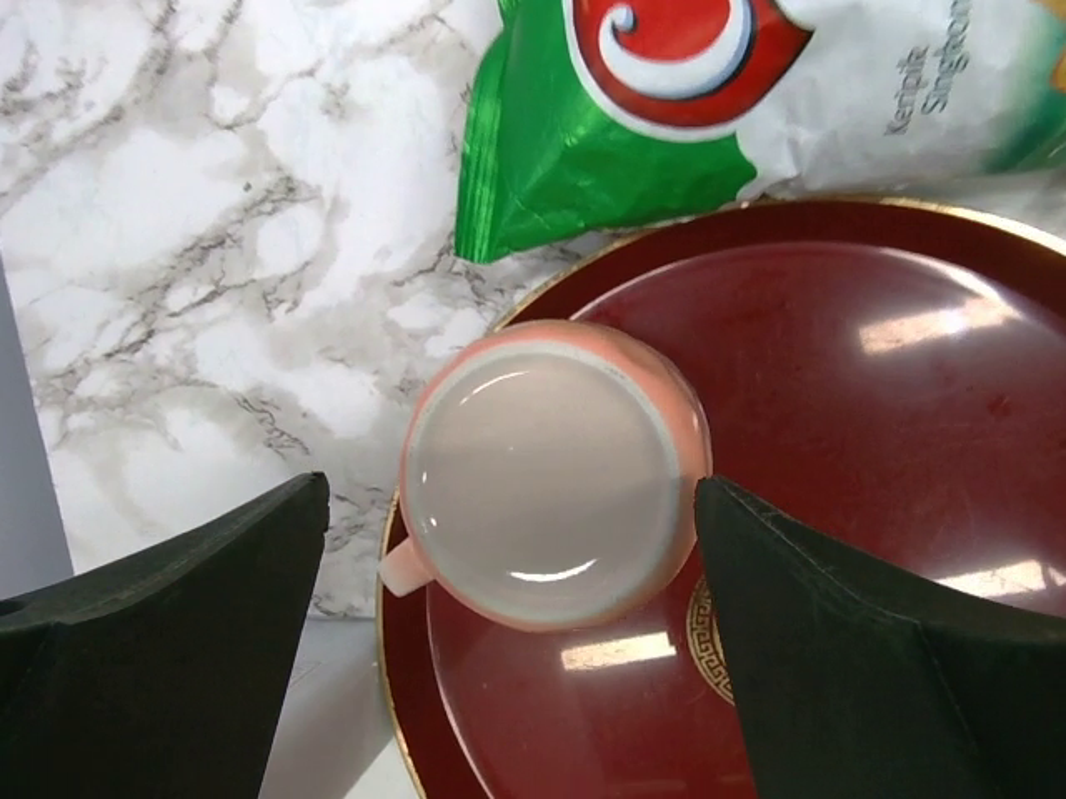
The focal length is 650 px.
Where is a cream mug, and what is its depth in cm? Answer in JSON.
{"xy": [557, 448], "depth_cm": 16.1}
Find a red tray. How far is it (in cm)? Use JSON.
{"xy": [871, 348], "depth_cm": 22.5}
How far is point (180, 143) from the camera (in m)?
0.289
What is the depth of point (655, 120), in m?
0.168
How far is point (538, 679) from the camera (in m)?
0.260
